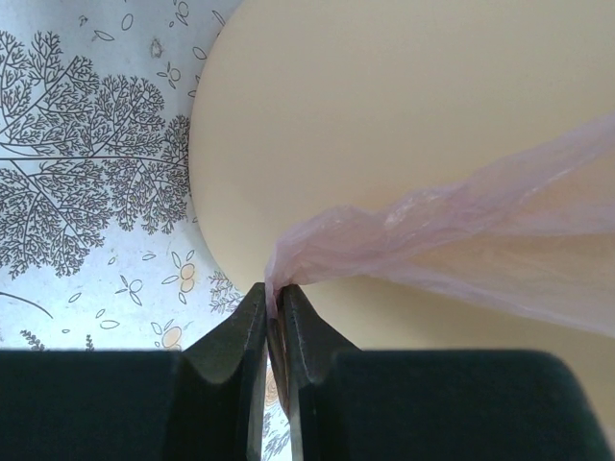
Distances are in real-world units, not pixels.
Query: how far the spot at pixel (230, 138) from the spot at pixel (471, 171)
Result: 0.099 m
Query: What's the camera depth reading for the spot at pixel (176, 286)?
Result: 0.213 m
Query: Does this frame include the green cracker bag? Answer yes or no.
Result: no
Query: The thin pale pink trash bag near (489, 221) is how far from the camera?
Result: 0.128 m
